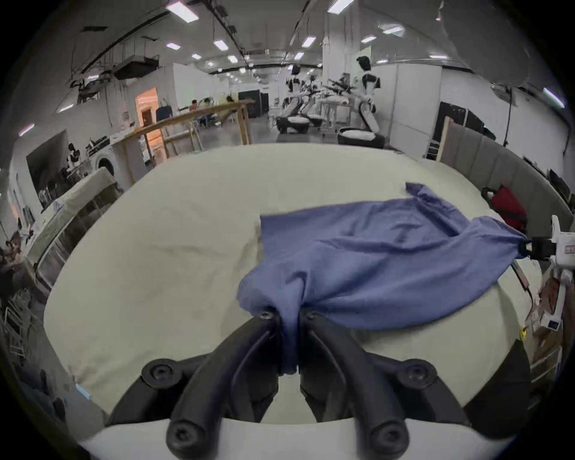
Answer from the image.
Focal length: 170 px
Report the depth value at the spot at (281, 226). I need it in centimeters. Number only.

33.3

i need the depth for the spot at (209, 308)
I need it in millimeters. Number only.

223

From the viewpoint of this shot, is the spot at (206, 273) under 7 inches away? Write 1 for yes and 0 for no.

0

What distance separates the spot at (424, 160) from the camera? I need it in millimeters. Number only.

885

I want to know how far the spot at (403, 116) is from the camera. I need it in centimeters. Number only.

211.9

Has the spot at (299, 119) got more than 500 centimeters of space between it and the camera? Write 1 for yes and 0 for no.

0

